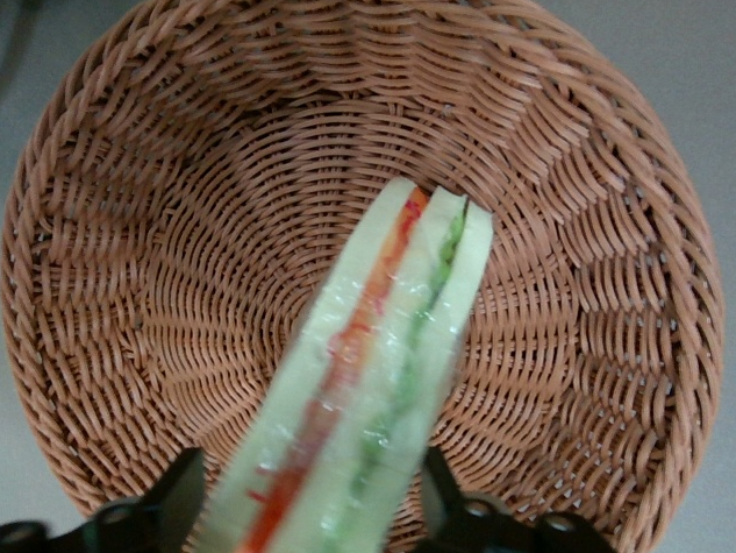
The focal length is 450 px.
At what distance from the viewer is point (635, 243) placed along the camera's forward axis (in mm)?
171

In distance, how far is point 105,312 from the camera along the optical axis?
0.222 m

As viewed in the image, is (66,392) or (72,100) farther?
(66,392)

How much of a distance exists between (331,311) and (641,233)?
0.398 ft

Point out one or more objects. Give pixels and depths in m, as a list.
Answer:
- sandwich [379, 345]: 0.174 m

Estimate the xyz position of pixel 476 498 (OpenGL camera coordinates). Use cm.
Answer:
(2.7, -5.6, -11.1)

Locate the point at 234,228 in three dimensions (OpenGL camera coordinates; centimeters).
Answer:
(-6.8, 2.4, -23.0)

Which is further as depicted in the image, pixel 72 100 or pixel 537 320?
pixel 537 320

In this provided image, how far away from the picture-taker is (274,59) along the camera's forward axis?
0.190 metres

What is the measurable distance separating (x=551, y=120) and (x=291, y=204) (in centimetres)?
12.4

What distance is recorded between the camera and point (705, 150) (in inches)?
7.61

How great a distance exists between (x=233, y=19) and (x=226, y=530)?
184 mm

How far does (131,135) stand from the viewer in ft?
0.644

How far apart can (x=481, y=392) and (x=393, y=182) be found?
110 millimetres

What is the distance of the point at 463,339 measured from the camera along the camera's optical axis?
0.205m

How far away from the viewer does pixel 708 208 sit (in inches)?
7.72

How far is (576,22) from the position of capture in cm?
19.6

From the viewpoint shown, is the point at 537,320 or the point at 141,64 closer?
the point at 141,64
